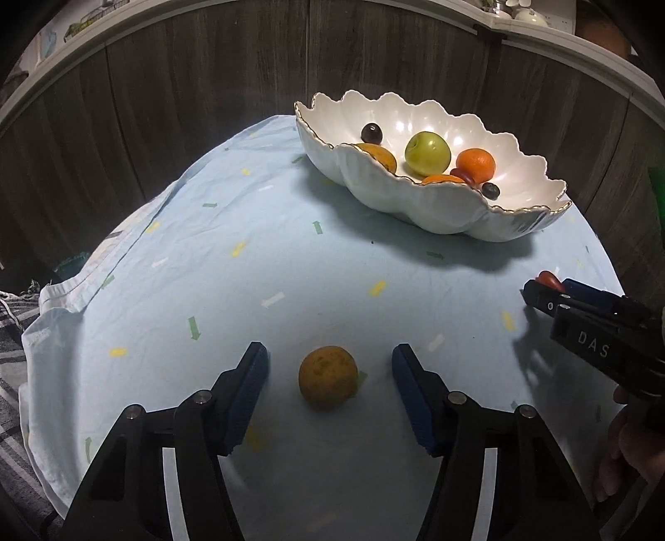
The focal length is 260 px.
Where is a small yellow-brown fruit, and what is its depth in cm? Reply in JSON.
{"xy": [327, 378], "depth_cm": 9.5}
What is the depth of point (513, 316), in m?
0.14
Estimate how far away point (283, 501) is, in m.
0.08
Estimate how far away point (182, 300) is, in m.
0.14
